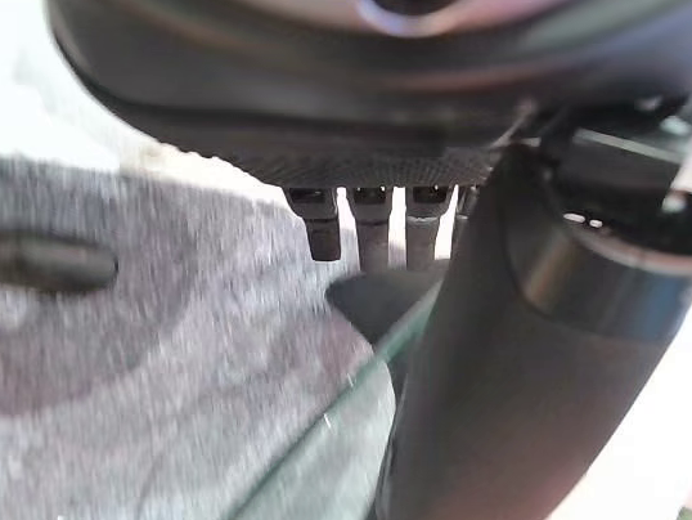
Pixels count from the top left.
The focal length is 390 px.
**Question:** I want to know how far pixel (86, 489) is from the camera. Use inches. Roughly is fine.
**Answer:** 21 inches

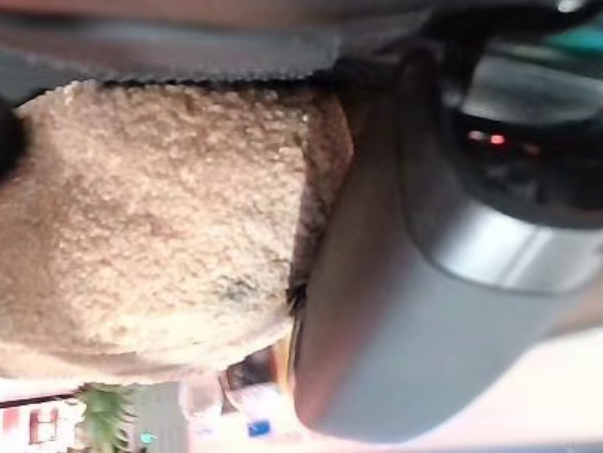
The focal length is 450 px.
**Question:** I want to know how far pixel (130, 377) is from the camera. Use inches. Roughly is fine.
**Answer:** 4 inches

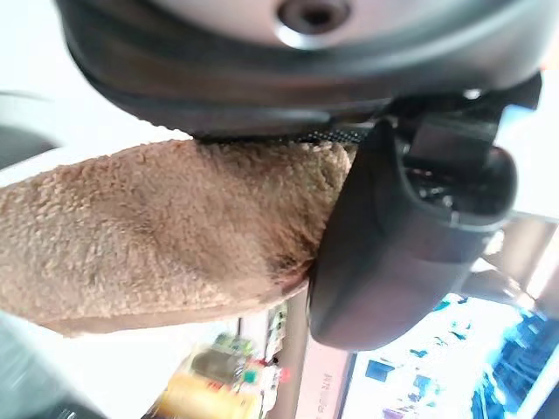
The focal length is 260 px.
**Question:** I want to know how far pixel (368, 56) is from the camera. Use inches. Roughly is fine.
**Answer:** 2 inches

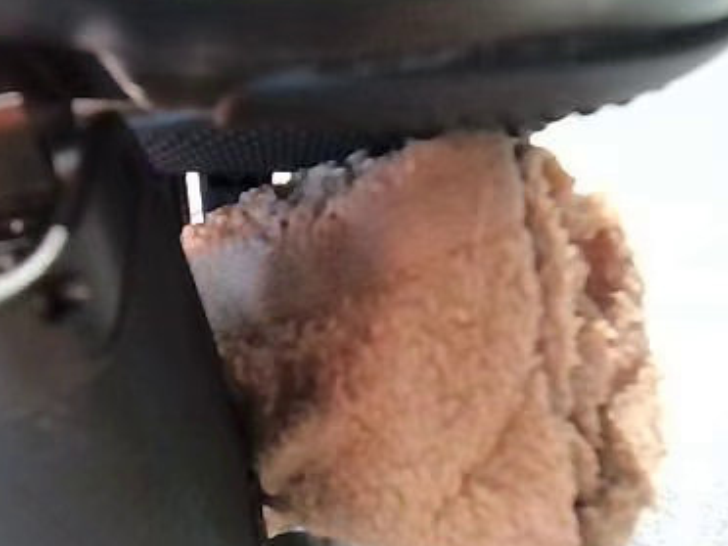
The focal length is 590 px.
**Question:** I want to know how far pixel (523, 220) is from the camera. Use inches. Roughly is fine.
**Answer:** 3 inches

